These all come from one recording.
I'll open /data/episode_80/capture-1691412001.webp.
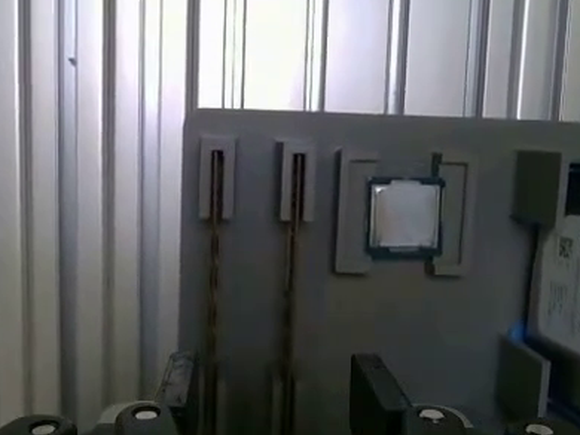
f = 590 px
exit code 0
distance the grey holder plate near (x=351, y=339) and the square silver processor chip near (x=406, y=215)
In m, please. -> 0.066 metres.
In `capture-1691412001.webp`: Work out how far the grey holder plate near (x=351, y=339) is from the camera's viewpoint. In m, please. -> 0.292 metres.
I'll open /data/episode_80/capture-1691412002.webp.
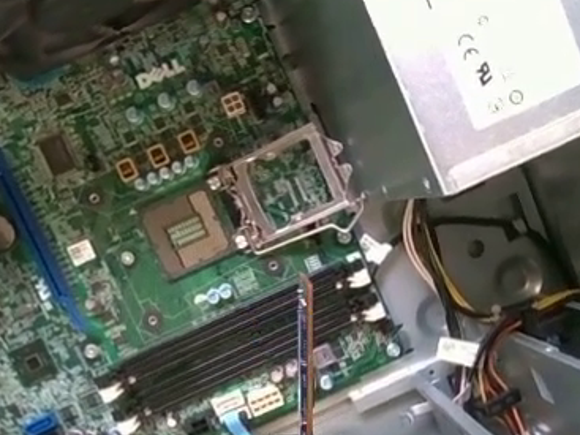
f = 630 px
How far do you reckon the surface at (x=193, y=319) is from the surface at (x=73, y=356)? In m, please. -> 0.072 metres.
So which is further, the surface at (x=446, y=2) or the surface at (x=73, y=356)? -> The surface at (x=73, y=356).
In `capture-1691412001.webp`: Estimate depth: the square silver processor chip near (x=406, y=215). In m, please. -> 0.277 metres.
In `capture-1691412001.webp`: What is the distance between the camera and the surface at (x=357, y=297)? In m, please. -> 0.290 metres.
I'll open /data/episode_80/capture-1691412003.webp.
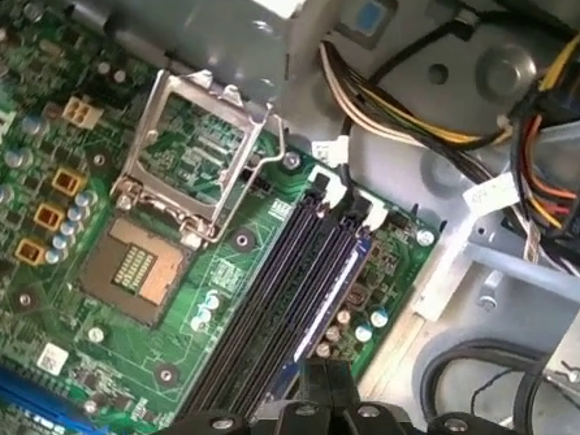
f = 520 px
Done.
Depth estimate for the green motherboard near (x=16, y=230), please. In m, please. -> 0.237 metres.
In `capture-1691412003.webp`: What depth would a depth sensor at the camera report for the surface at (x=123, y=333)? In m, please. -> 0.242 metres.
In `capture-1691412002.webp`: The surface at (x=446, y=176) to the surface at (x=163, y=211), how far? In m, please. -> 0.179 metres.
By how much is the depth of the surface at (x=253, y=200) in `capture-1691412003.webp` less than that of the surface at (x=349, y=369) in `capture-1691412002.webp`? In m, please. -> 0.121 metres.
